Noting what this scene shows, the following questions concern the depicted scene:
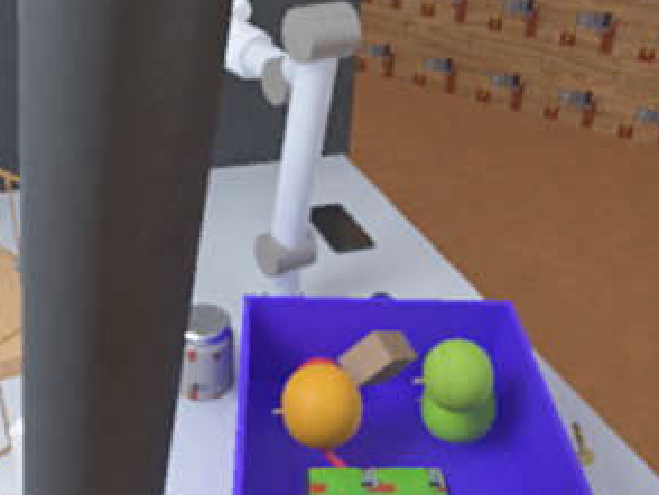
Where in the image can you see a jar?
[207, 355]

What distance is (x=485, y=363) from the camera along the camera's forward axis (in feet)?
2.63

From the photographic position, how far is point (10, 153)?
4.307 ft

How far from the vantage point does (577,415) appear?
3.135 feet

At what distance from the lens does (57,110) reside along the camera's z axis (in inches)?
11.26

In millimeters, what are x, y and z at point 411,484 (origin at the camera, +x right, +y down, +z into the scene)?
(68, 199, 684)

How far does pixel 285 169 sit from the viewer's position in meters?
0.93

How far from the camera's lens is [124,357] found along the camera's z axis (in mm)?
344

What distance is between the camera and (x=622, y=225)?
277.2 cm

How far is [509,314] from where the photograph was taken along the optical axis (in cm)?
91.5

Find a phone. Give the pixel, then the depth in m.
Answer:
(339, 229), 1.286 m
